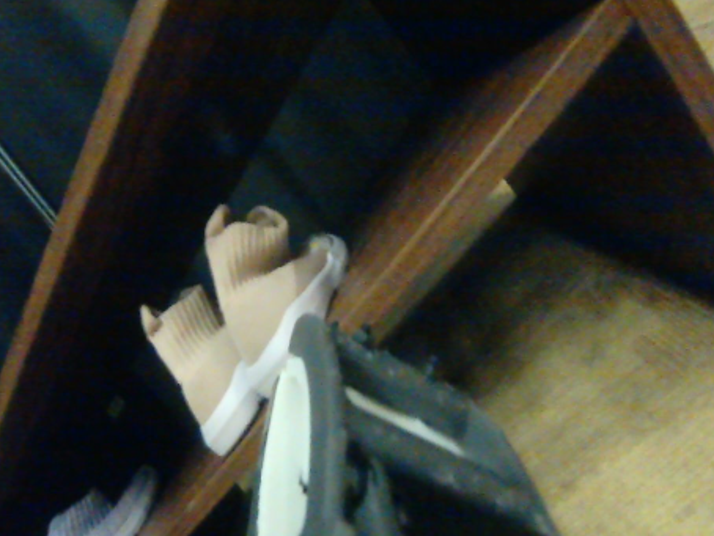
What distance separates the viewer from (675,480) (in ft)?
0.683

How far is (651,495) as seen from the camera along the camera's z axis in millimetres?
210

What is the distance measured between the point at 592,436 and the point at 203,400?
185mm

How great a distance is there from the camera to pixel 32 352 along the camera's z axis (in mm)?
240

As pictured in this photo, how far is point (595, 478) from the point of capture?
0.758ft

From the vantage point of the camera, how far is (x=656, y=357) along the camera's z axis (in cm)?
24.7

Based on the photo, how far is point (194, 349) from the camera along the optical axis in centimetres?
23.7

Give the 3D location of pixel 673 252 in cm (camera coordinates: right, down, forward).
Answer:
(14.4, -0.8, 24.8)

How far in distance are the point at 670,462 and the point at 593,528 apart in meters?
0.041

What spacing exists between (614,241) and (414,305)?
0.582 feet

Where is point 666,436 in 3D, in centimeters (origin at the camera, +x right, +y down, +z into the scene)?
(12.5, 6.9, 22.2)

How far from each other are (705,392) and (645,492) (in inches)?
1.90

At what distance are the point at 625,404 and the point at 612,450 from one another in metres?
0.023

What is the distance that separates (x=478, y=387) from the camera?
0.319 metres

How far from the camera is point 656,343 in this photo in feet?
0.826

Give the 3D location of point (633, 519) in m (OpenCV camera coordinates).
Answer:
(0.106, 0.098, 0.210)

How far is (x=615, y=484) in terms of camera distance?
0.733ft
